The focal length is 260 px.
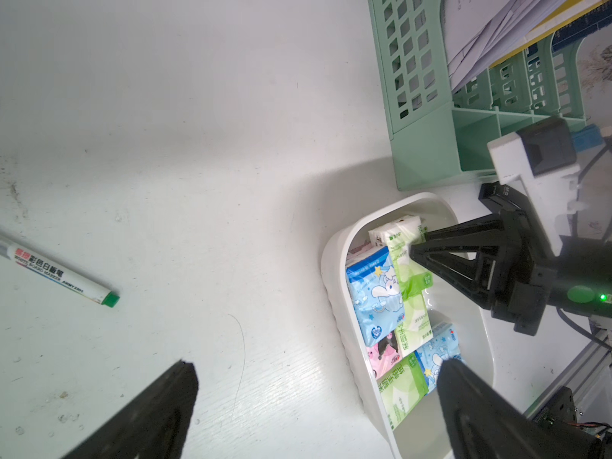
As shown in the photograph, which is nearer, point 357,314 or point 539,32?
point 357,314

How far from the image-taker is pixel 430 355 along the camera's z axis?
0.301 meters

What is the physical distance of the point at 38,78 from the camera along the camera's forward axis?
204mm

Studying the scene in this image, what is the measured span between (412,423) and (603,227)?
2.029 ft

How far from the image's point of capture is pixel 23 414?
0.191m

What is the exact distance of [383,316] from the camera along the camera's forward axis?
0.242 meters

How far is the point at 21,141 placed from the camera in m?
0.198

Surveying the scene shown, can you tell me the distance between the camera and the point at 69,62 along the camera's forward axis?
0.212 meters

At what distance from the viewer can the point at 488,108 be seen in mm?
290

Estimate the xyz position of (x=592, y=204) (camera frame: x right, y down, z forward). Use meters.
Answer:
(0.637, -0.053, 0.536)

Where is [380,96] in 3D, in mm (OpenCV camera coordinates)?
(100, -165, 335)

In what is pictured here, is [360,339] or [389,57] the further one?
[389,57]

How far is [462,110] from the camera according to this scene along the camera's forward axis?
0.262m

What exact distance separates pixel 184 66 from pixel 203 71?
0.016m

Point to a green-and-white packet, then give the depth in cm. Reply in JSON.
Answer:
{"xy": [398, 235], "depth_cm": 24.8}

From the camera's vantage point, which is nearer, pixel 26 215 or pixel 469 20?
pixel 26 215

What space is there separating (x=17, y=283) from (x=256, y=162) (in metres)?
0.197

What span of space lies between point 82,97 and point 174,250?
0.133 meters
